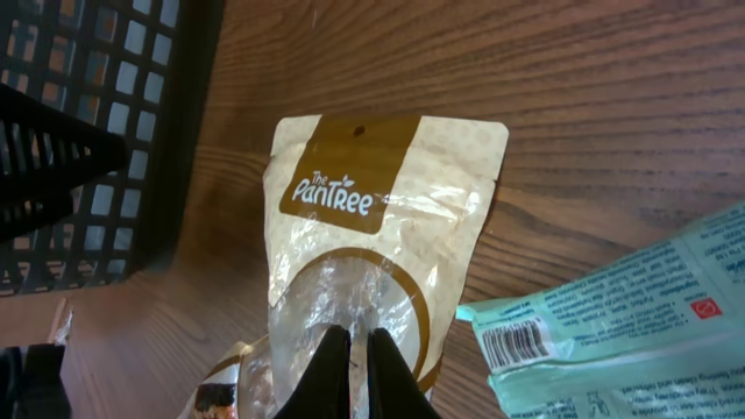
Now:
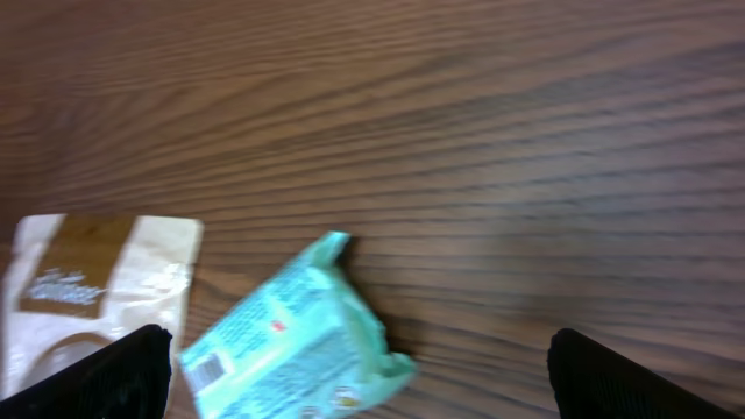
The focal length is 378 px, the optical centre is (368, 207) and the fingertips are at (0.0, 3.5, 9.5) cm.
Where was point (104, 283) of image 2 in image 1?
[381, 192]
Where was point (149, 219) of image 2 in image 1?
[435, 120]
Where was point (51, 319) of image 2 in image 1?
[318, 226]
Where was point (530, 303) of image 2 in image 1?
out of view
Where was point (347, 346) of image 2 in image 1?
out of view
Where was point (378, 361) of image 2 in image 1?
out of view
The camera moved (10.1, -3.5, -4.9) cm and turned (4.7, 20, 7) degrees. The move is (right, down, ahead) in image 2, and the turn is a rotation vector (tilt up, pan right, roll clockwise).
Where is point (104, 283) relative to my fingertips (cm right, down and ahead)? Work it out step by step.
Same point in image 1: (381, 192)
Lens distortion: small
Without the rotation = (381, 192) rotated by (-4.7, -20, -7) degrees = (245, 230)
Parallax in x = 245 − 104 = 141 px
Pixels from centre = 245 − 368 = -123 px
Depth = (focal length × move right − pixels from centre × move ahead) ÷ parallax = (378 × 10.1 − (-123) × (-4.9)) ÷ 141 = (3817.8 − 602.7) ÷ 141 = 3215.1 ÷ 141 = 22.8 cm
Right of the camera ≈ -16.1 cm
Down from the camera ≈ 4.6 cm
From the fingertips = (right, down, depth) − fingertips = (-16.1, 4.6, 22.8) − (0.0, 3.5, 9.5) = (-16.1, 1.1, 13.3) cm
Between the fingers? no
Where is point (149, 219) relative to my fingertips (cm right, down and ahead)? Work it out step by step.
Same point in image 1: (435, 120)
Lens distortion: small
Without the rotation = (435, 120) rotated by (-4.7, -20, -7) degrees = (293, 153)
Parallax in x = 293 − 149 = 144 px
Pixels from centre = 293 − 368 = -75 px
Depth = (focal length × move right − pixels from centre × move ahead) ÷ parallax = (378 × 10.1 − (-75) × (-4.9)) ÷ 144 = (3817.8 − 367.5) ÷ 144 = 3450.3 ÷ 144 = 24.0 cm
Right of the camera = (x − centre x) × depth ÷ focal length = (149 − 368) × 24.0 ÷ 378 = -13.9 cm
Down from the camera = (y − centre y) × depth ÷ focal length = (219 − 207) × 24.0 ÷ 378 = 0.8 cm
From the fingertips = (right, down, depth) − fingertips = (-13.9, 0.8, 24.0) − (0.0, 3.5, 9.5) = (-13.9, -2.7, 14.5) cm
Between the fingers? no
